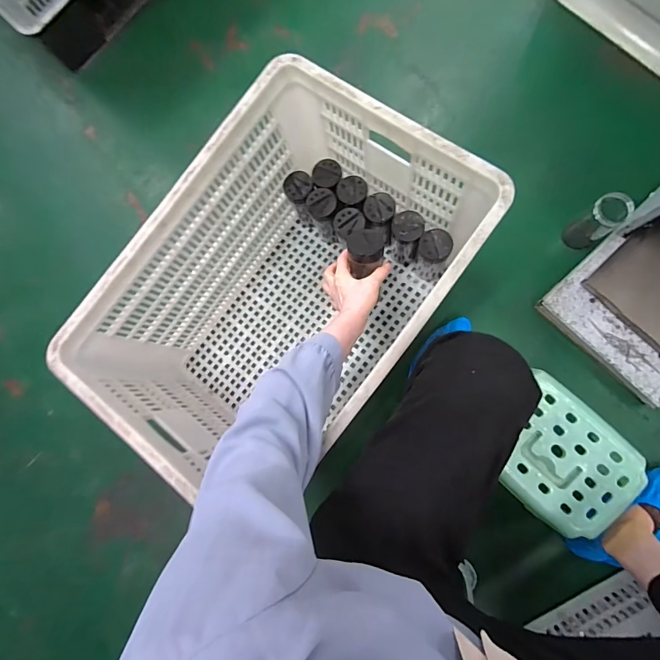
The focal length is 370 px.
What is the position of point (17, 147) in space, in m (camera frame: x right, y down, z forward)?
(-0.802, -0.468, 0.960)

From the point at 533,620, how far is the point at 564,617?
55mm

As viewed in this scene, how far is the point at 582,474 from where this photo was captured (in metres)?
0.61

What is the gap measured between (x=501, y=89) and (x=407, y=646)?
3.342 ft

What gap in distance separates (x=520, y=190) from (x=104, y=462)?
1.15 meters

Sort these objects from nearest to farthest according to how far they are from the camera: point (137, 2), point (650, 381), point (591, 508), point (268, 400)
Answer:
point (268, 400) < point (591, 508) < point (650, 381) < point (137, 2)

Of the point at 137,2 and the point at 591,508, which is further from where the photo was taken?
the point at 137,2

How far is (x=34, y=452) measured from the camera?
3.038 feet

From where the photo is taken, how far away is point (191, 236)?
0.66m

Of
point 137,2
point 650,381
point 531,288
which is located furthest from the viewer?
point 137,2

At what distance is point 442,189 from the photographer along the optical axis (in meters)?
0.60

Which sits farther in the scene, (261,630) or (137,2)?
(137,2)

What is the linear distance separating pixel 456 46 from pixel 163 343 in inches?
37.50

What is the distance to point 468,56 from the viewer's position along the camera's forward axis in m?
0.87

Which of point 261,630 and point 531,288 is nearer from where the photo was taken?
point 261,630

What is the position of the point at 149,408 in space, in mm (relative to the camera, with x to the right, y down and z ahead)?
(-302, 131, 626)

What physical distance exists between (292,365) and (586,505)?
1.746ft

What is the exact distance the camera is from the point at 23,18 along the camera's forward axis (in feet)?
2.78

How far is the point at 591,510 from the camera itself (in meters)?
0.60

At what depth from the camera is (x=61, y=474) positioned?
914mm

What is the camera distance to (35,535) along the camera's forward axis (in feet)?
2.98

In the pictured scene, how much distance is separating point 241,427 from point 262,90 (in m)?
0.50

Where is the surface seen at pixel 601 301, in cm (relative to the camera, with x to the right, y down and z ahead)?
(54.0, -5.6, 74.4)
